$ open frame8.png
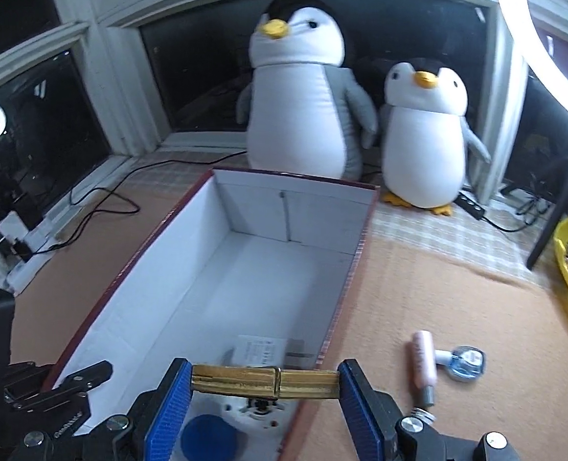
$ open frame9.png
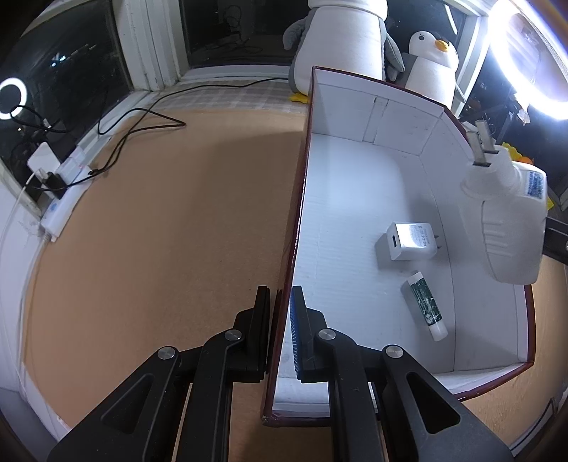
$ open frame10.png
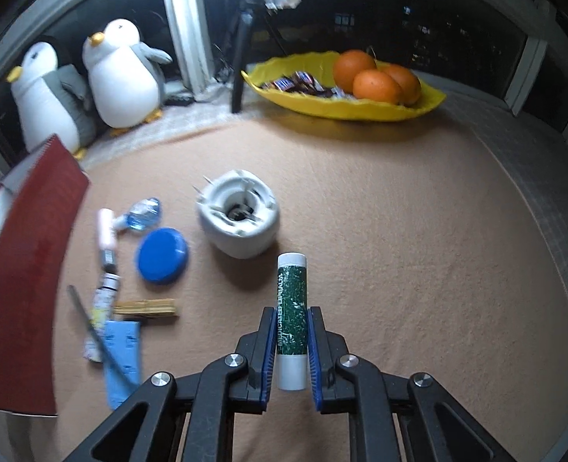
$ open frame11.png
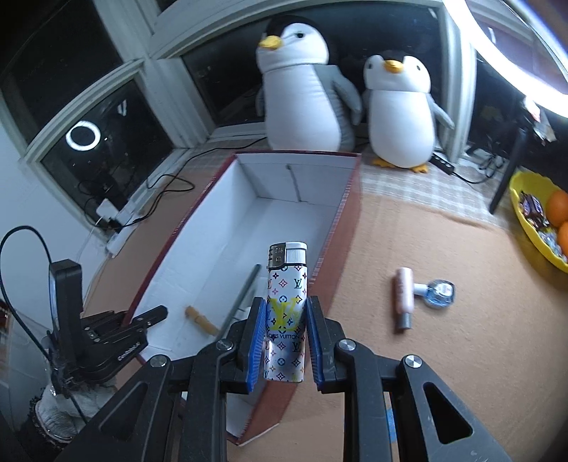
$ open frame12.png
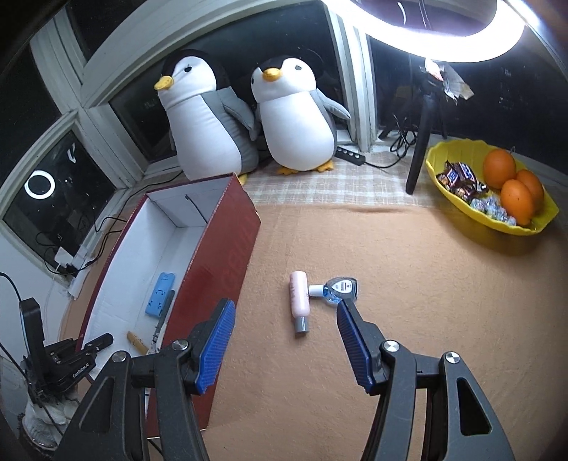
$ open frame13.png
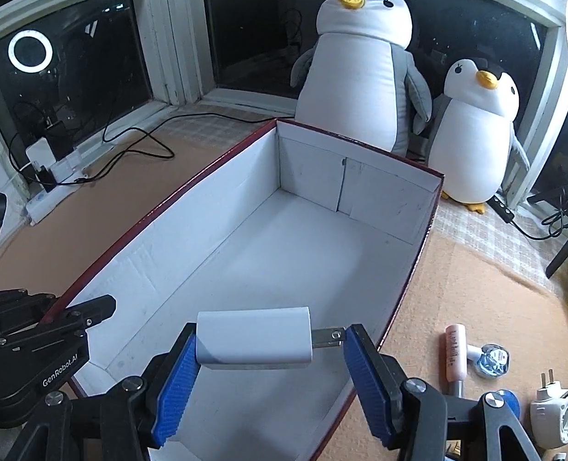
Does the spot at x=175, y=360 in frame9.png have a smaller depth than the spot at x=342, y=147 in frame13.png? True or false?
true
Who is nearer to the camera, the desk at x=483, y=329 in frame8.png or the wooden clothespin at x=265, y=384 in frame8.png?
the wooden clothespin
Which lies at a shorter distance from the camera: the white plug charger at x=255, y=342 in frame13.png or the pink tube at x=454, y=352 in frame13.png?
the white plug charger
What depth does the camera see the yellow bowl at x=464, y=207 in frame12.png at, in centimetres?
~21.9 cm
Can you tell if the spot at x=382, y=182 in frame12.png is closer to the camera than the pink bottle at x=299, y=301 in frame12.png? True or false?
false
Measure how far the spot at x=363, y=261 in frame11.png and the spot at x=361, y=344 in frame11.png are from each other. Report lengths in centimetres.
~21.3 cm
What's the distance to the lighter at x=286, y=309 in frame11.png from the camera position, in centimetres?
~11.4 cm
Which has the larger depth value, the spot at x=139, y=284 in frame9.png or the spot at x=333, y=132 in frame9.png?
the spot at x=333, y=132 in frame9.png
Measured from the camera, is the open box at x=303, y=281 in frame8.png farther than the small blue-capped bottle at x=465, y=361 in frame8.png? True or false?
true
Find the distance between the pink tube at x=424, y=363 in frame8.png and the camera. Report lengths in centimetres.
~23.6 cm
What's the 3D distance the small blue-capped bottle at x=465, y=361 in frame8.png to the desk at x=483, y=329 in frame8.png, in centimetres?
~6.2 cm
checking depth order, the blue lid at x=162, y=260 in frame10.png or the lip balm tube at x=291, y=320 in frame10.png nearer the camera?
the lip balm tube
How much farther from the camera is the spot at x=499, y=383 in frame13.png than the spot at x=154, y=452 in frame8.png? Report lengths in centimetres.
13.6 cm
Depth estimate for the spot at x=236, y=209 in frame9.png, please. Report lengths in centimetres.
~22.3 cm
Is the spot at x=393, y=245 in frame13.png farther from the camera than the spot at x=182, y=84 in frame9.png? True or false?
false
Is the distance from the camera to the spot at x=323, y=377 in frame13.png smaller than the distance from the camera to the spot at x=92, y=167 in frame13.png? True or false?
true
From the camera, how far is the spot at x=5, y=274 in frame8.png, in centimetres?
~38.9 cm
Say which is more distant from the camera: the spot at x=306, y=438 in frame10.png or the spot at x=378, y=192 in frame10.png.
the spot at x=378, y=192 in frame10.png
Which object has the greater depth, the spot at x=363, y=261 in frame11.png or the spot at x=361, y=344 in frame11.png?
the spot at x=363, y=261 in frame11.png
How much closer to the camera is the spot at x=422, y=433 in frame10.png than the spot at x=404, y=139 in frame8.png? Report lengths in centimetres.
32.6 cm
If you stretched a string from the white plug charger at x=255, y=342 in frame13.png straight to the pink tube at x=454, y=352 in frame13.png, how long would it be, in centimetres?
~20.9 cm
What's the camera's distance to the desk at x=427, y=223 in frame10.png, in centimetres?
~21.0 cm
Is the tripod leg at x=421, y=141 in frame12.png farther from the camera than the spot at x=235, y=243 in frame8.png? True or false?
false
